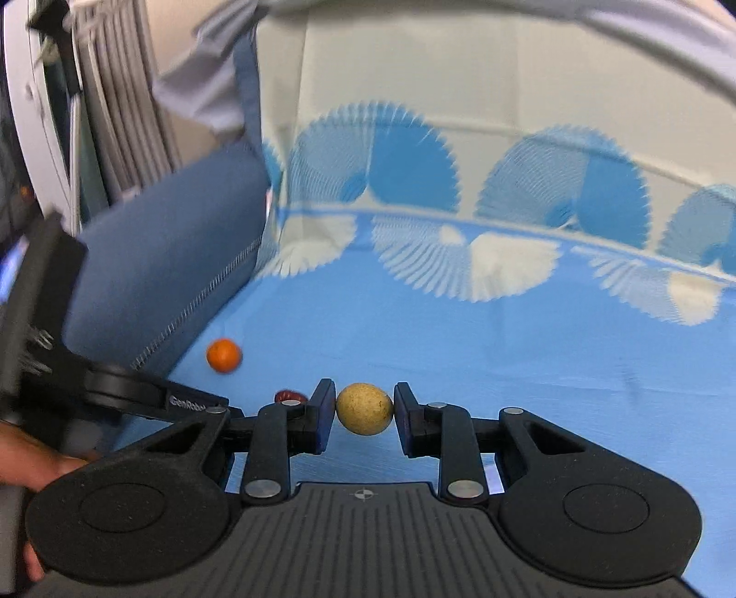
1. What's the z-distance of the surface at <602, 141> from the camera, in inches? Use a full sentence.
From the viewpoint of this photo, the surface at <602, 141> is 13.8 inches away.
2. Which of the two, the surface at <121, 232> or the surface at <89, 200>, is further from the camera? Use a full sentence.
Ranking the surface at <121, 232> and the surface at <89, 200> by depth, the farther comes out as the surface at <89, 200>.
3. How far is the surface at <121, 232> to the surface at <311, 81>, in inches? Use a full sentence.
The surface at <121, 232> and the surface at <311, 81> sit about 13.6 inches from each other.
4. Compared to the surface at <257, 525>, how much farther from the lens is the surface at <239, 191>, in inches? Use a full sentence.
The depth of the surface at <239, 191> minus the depth of the surface at <257, 525> comes out to 16.4 inches.
